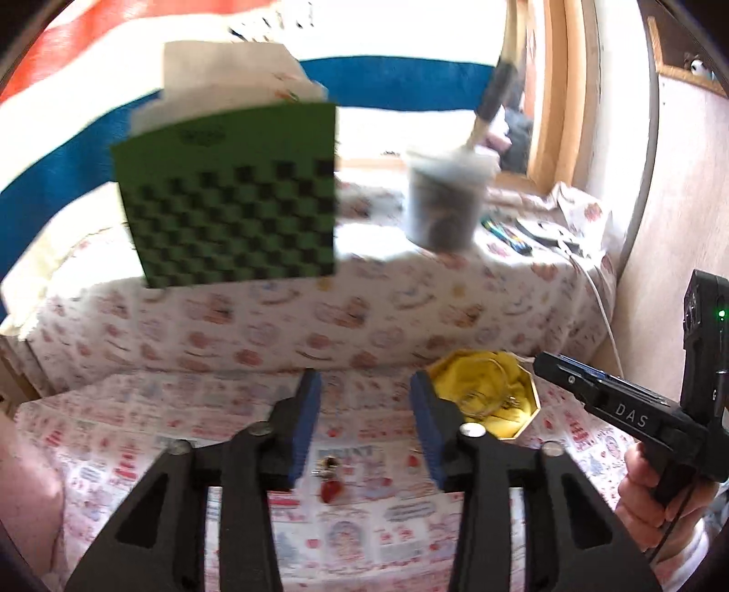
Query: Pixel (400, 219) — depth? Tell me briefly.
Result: Maybe 32.4 cm.
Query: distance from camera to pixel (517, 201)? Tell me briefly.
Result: 33.9 cm from the camera.
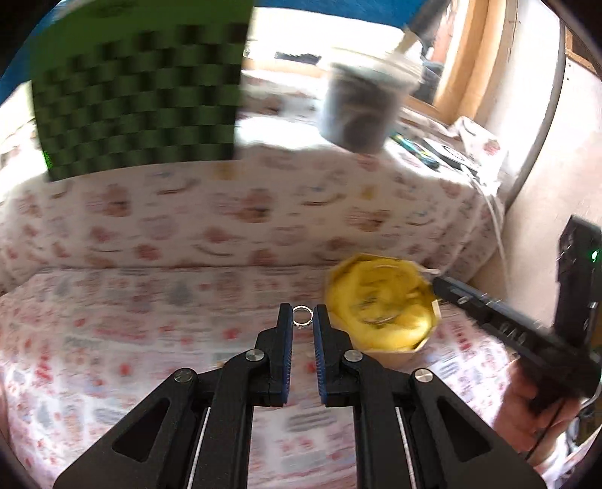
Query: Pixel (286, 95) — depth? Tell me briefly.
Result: Maybe 22.2 cm.
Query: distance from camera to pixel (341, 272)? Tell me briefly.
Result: 24.7 cm from the camera.
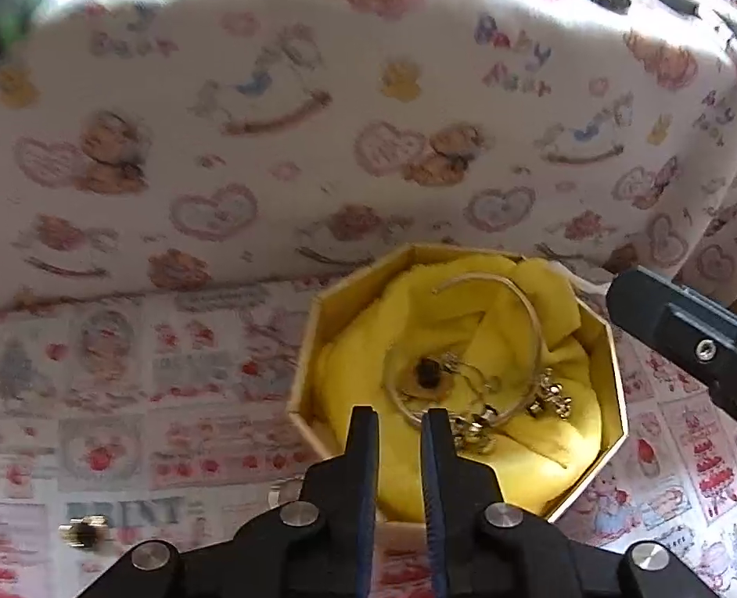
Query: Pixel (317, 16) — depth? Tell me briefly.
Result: Maybe 12.9 cm.
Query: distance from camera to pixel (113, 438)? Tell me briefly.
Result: 17.7 cm from the camera.
